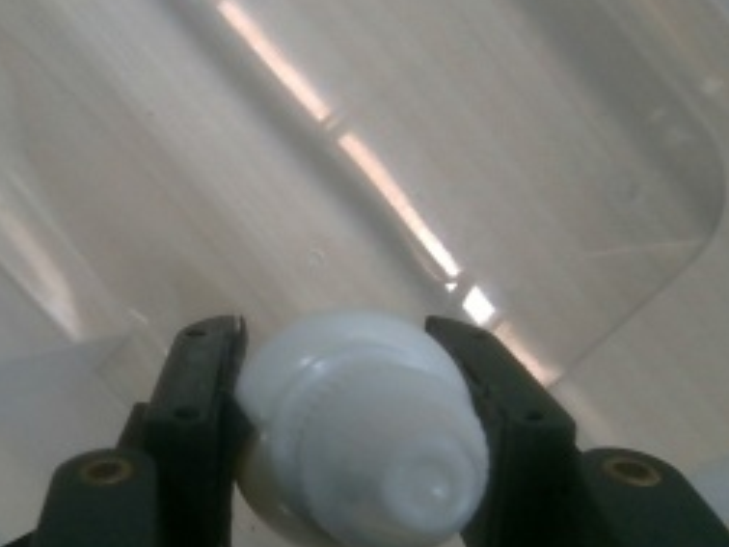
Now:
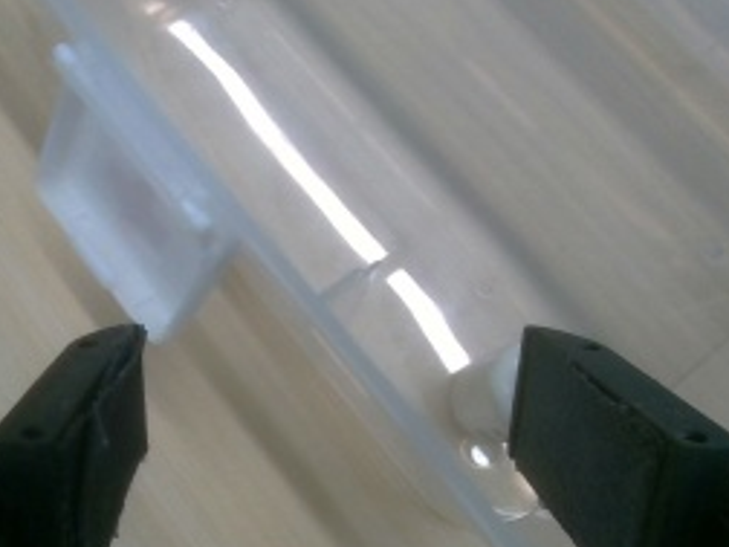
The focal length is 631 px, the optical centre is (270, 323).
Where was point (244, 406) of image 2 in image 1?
[11, 432]
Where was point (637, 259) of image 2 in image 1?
[522, 206]
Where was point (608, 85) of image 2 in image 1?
out of view
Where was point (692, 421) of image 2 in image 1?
on the gripper
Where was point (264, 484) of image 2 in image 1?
hidden
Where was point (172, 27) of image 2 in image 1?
out of view
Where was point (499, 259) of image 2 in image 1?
[334, 217]
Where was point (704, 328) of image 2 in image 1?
[602, 298]
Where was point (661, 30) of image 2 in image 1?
out of view
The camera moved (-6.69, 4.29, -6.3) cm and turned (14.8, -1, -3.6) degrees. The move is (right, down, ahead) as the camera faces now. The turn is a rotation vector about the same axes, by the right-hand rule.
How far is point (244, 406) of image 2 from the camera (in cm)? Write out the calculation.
Match in image 1: (11, 432)
Lens distortion: small
Without the rotation = (11, 432) rotated by (-14.8, 1, 3.6) degrees = (-8, 592)
Parallax in x = -8 - 244 = -252 px
Pixels from centre = -8 - 270 = -278 px
Depth = (focal length * move right - pixels from centre * move ahead) / parallax = (631 * (-6.69) - (-278) * (-6.3)) / (-252) = (-4221.39 - 1751.4) / (-252) = -5972.79 / (-252) = 23.7 cm
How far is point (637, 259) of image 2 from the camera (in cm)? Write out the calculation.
Match in image 1: (522, 206)
Lens distortion: small
Without the rotation = (522, 206) rotated by (-14.8, 1, 3.6) degrees = (534, 386)
Parallax in y = 386 - 259 = 127 px
Pixels from centre = 386 - 323 = 63 px
Depth = (focal length * move down - pixels from centre * move ahead) / parallax = (631 * 4.29 - 63 * (-6.3)) / 127 = (2706.99 - (-396.9)) / 127 = 3103.89 / 127 = 24.4 cm
